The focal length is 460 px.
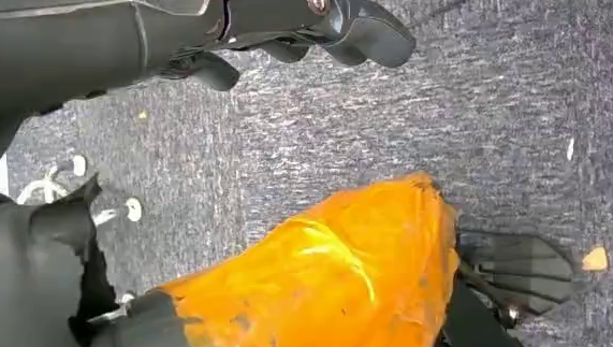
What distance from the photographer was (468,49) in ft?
1.762

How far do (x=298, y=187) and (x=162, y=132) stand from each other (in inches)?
11.00

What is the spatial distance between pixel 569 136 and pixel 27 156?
40.44 inches

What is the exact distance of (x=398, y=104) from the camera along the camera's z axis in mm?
585

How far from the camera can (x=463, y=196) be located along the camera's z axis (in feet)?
1.814

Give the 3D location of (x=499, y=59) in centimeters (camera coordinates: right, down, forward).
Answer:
(21.8, -12.9, 52.1)

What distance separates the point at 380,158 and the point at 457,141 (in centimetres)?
10.0

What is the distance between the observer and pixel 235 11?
14.0 cm

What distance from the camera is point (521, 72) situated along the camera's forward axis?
511mm

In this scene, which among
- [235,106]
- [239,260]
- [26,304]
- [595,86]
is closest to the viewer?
[26,304]

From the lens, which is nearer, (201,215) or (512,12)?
(512,12)

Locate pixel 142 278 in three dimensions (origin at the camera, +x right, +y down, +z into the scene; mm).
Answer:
(-307, 196, 850)

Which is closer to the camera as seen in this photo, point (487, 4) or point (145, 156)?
point (487, 4)

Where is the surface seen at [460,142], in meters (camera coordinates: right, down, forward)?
(0.182, -0.037, 0.550)

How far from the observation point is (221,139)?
72.8 centimetres

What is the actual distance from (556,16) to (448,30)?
0.114 metres

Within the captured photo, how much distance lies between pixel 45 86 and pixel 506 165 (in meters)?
0.506

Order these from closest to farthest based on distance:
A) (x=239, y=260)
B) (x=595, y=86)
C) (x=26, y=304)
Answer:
(x=26, y=304), (x=239, y=260), (x=595, y=86)

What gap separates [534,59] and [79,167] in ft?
2.658

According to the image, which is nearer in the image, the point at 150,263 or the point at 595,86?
the point at 595,86

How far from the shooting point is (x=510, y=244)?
517 millimetres

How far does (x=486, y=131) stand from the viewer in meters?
0.533

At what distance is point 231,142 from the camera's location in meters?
0.719
